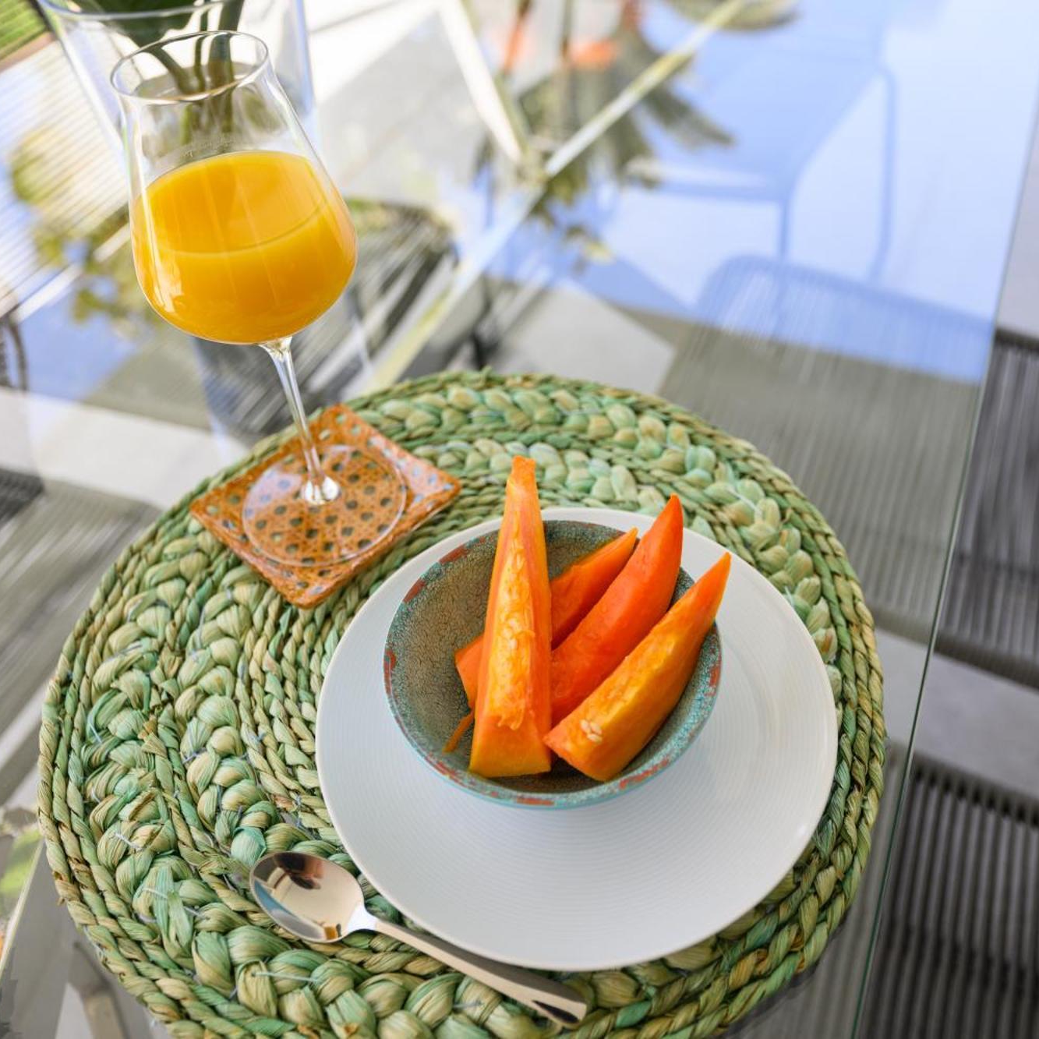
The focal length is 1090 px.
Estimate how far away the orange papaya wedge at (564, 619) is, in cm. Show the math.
Opposite edges: (461, 681), (637, 542)
Actual span ≈ 10.8 cm
Span in pixels = √((637 − 461)² + (681 − 542)²) = 224 px
Distance from the camera = focal length × actual span / span in pixels = 1090 × 10.8 / 224 = 52.6 cm
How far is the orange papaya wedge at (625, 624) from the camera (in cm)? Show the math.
Opposite edges: (683, 533), (551, 706)
Actual span ≈ 9.9 cm
Span in pixels = √((683 − 551)² + (706 − 533)²) = 218 px
Distance from the camera = focal length × actual span / span in pixels = 1090 × 9.9 / 218 = 49.5 cm
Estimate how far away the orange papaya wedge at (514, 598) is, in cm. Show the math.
Opposite edges: (516, 456), (516, 778)
Actual span ≈ 13.8 cm
Span in pixels = 778 − 456 = 322 px
Distance from the camera = focal length × actual span / span in pixels = 1090 × 13.8 / 322 = 46.7 cm
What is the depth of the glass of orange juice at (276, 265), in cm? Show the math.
Opposite edges: (172, 36), (349, 567)
Actual span ≈ 29.3 cm
Span in pixels = √((349 − 172)² + (567 − 36)²) = 560 px
Distance from the camera = focal length × actual span / span in pixels = 1090 × 29.3 / 560 = 57.0 cm
